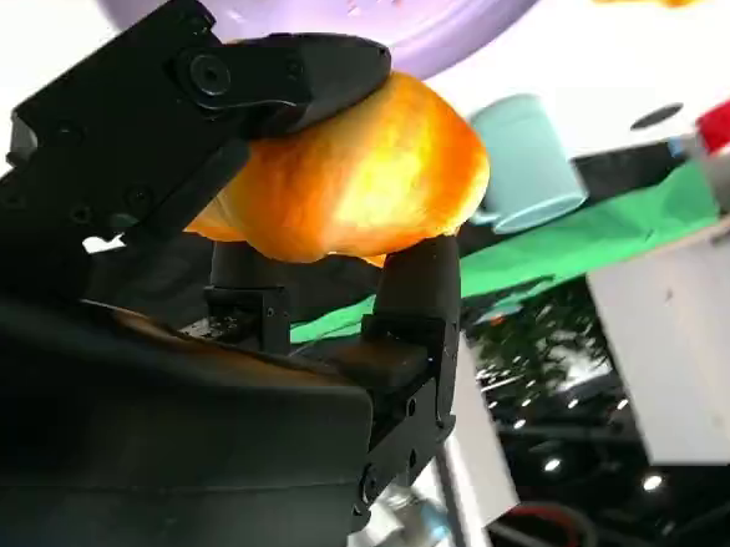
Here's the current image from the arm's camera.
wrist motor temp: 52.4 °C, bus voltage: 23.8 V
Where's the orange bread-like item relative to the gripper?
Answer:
Held between the gripper's fingers
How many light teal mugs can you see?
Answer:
There is one light teal mug.
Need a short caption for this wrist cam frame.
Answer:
Black gripper holding an orange bread-like item
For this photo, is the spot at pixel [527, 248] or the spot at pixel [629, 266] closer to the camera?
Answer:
The spot at pixel [527, 248]
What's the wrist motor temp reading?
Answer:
The wrist motor temp is 52.4 °C.
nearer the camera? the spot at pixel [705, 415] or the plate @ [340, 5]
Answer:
The plate @ [340, 5]
